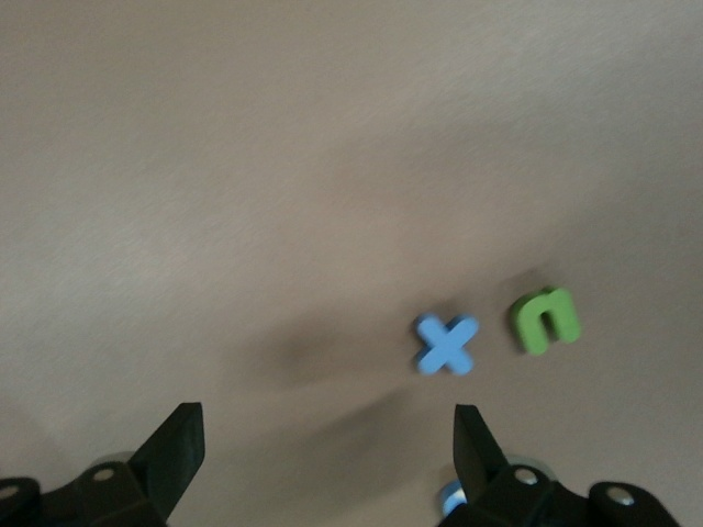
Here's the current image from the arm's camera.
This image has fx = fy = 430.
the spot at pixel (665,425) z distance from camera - 19.3 cm
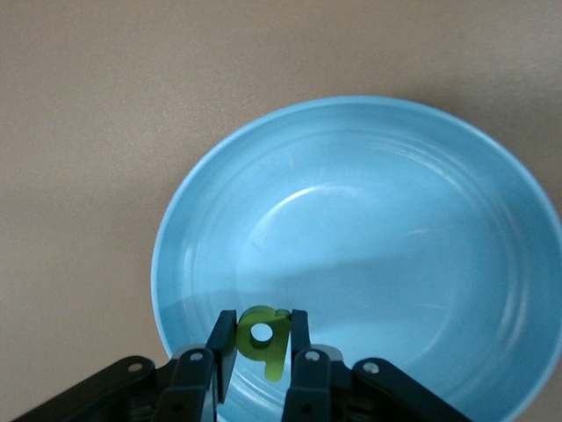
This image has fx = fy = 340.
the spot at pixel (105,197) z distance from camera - 19.7 cm
